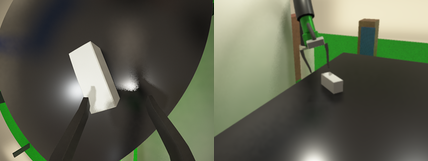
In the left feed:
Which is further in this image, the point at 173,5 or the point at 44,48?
the point at 44,48

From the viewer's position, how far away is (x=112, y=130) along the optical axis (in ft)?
0.58

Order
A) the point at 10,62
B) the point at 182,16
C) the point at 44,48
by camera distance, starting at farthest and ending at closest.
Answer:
the point at 10,62 > the point at 44,48 > the point at 182,16

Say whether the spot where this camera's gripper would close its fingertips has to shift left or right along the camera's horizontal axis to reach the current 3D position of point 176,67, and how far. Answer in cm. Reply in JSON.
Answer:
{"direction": "right", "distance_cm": 11.0}

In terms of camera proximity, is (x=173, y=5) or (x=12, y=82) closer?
(x=173, y=5)

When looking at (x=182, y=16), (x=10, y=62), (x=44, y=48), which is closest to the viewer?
(x=182, y=16)

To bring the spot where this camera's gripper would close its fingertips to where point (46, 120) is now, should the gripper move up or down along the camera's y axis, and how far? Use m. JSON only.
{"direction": "down", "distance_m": 0.092}

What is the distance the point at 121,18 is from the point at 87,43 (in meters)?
0.09

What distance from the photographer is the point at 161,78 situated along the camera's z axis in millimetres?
148

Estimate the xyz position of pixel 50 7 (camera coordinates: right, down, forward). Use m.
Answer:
(-0.167, -0.217, 0.196)

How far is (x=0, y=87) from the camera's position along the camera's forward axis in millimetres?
345

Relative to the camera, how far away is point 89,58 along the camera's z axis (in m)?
0.13

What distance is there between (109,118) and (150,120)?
0.08m

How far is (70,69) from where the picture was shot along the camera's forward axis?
188mm

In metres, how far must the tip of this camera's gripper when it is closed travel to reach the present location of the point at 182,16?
0.21

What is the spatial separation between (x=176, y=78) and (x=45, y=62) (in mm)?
290

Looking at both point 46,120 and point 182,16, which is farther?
point 46,120

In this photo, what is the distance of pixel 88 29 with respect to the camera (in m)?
0.17

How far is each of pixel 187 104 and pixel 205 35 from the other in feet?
1.91

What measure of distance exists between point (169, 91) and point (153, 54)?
0.07 meters

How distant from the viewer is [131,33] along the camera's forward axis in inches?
6.07

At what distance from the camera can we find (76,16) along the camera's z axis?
17.7 centimetres

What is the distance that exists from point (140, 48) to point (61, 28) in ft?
0.60

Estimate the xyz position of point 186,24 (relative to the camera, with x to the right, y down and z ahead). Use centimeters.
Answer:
(15.8, -11.3, 12.3)

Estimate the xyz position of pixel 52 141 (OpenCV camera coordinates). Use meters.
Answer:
(-0.174, 0.195, 0.230)

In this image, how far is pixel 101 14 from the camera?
0.537 ft

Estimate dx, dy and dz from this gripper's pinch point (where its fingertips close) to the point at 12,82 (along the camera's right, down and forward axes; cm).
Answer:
(-41.3, -1.4, 16.9)
